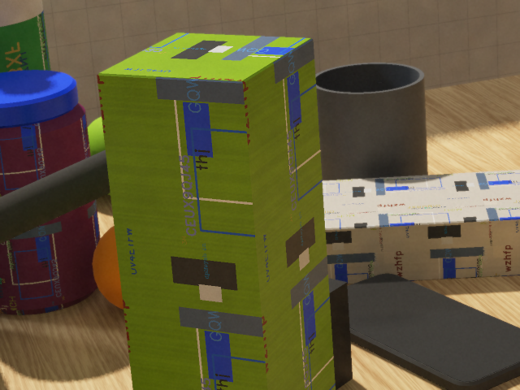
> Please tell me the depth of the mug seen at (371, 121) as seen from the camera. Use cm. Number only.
100.0
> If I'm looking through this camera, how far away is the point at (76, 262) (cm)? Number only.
91.6
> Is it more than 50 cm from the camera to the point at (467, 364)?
yes
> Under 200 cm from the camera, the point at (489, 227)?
yes
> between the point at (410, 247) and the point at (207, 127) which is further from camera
point at (410, 247)
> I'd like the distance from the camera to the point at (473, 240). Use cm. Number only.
91.3
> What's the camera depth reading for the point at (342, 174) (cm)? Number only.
102.0
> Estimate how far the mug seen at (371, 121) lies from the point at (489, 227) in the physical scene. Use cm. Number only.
13.1
